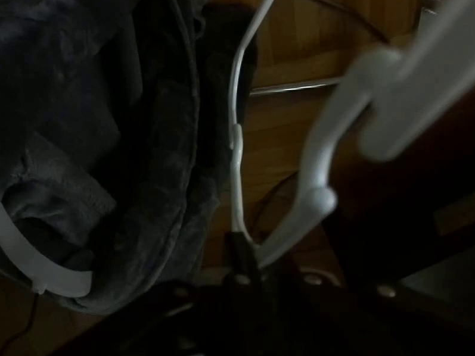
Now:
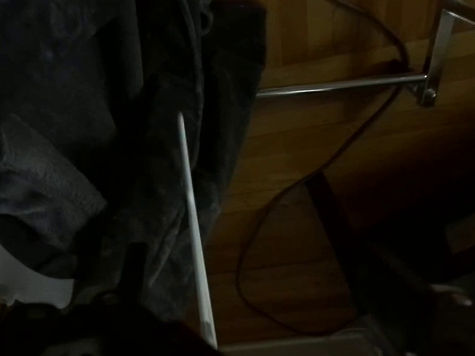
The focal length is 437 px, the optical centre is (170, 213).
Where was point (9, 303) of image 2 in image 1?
[40, 292]
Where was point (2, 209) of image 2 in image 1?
[28, 213]
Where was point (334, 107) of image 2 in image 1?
[324, 101]
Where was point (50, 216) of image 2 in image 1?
[68, 217]
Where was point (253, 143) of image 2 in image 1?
[249, 138]
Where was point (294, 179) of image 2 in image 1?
[290, 171]
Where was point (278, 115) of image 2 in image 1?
[271, 111]
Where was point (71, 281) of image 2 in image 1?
[89, 273]
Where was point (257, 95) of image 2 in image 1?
[250, 94]
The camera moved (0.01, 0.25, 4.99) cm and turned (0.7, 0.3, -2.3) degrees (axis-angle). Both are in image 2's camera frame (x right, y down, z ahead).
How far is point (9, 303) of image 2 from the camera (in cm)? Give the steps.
In image 1: (40, 292)
Lens distortion: small
Without the rotation = (40, 292) rotated by (-0.7, -0.3, 2.3) degrees = (34, 292)
Parallax in x = 34 - 9 = 25 px
Pixels from centre = 34 - 170 = -136 px
Depth = (focal length * move right - pixels from centre * move ahead) / parallax = (437 * 0.01 - (-136) * 4.99) / 25 = (4.37 - (-678.64)) / 25 = 683.01 / 25 = 27.3 cm
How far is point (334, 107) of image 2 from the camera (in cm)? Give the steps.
In image 1: (324, 101)
Lens distortion: small
Without the rotation = (324, 101) rotated by (-0.7, -0.3, 2.3) degrees = (325, 113)
Parallax in x = 325 - 334 = -9 px, too small to triangulate
Estimated depth: about 99.5 cm
